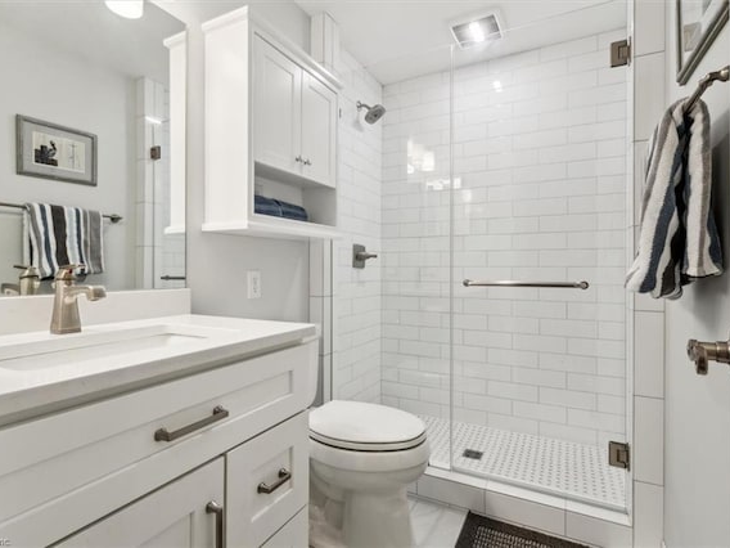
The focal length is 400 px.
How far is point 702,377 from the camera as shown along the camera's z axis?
0.97 metres

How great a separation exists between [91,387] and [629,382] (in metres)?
1.77

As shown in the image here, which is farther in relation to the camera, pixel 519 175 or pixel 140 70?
pixel 519 175

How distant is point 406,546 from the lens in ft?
4.71

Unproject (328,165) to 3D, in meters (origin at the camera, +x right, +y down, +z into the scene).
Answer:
(-0.16, -0.49, 1.82)

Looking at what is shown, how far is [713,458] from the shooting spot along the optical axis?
0.89 metres

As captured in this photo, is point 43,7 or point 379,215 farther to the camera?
point 379,215

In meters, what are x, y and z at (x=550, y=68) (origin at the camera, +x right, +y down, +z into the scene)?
(1.05, -1.16, 2.22)

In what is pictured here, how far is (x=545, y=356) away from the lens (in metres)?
2.25

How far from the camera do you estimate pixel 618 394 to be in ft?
6.56

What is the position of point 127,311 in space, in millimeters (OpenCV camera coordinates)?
(-702, 113, 1205)

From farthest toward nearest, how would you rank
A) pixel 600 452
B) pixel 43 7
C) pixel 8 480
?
pixel 600 452 → pixel 43 7 → pixel 8 480

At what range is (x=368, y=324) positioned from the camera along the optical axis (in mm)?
2463

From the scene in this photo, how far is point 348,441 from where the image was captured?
4.52 feet

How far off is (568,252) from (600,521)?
127 cm

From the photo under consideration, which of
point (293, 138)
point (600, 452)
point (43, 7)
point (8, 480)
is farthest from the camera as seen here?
point (600, 452)

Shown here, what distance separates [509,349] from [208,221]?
179 centimetres

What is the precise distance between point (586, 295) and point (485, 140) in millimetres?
1058

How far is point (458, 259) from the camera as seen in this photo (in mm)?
2371

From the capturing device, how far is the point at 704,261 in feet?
2.67

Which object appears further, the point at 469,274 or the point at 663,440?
the point at 469,274

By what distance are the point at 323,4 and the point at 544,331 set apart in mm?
2072

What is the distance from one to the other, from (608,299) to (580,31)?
56.3 inches
